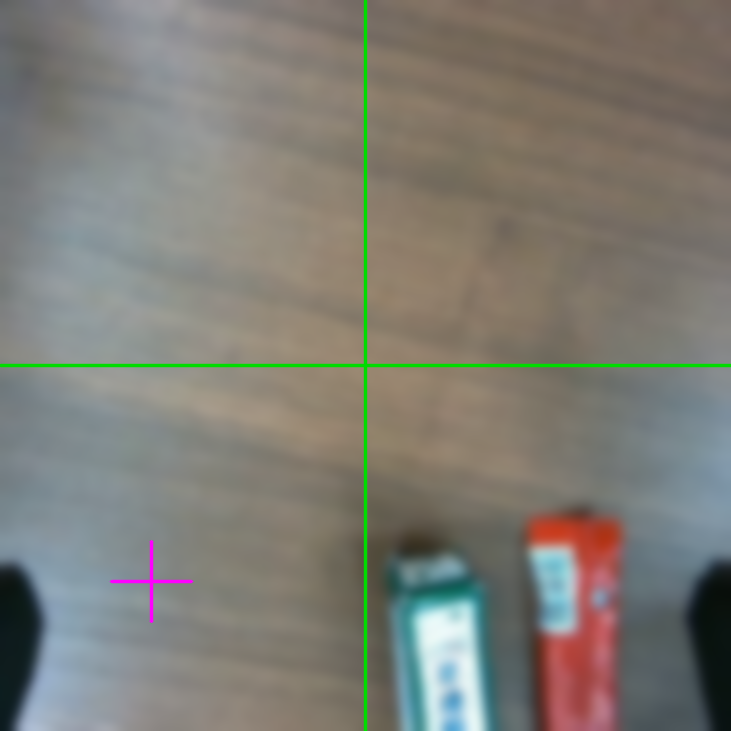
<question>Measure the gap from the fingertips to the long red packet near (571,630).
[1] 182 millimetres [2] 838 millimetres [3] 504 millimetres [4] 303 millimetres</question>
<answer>[1] 182 millimetres</answer>
